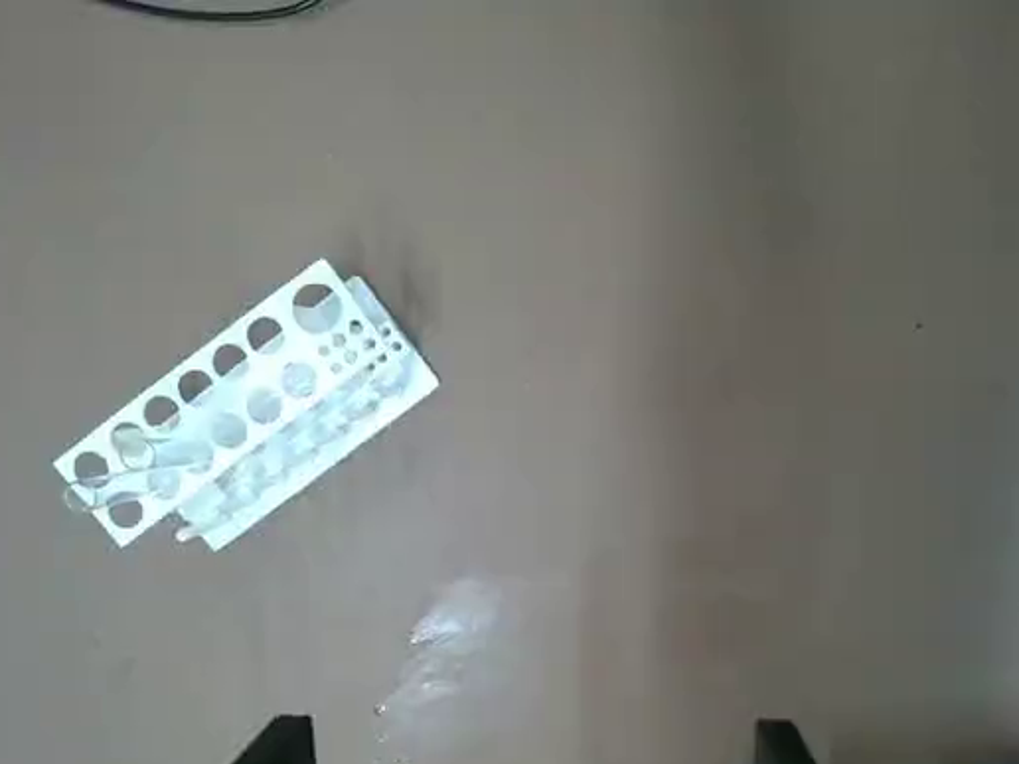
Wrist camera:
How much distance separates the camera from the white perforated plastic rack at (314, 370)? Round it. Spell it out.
Forty-eight centimetres.
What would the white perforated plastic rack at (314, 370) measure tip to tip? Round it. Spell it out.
Twenty-four centimetres.
